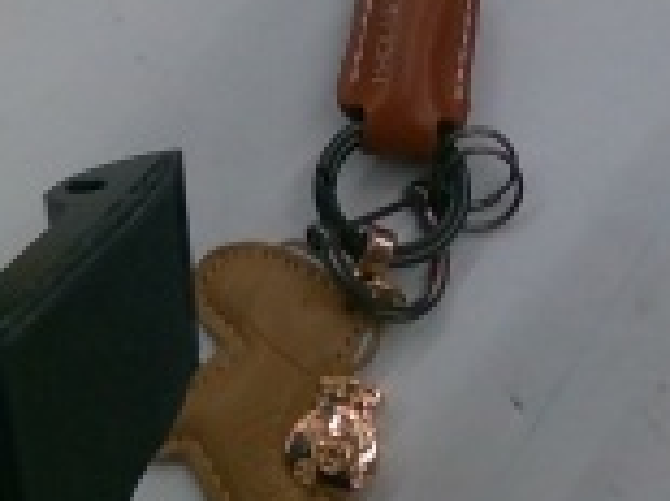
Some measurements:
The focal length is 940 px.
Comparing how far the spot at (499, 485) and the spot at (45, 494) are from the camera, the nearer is the spot at (45, 494).
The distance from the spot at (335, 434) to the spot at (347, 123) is 57 mm.
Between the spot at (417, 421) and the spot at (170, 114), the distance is 73 mm.
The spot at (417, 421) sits 162 mm from the camera.
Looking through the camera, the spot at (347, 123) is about 177 mm away.
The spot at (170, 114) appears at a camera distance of 180 mm.
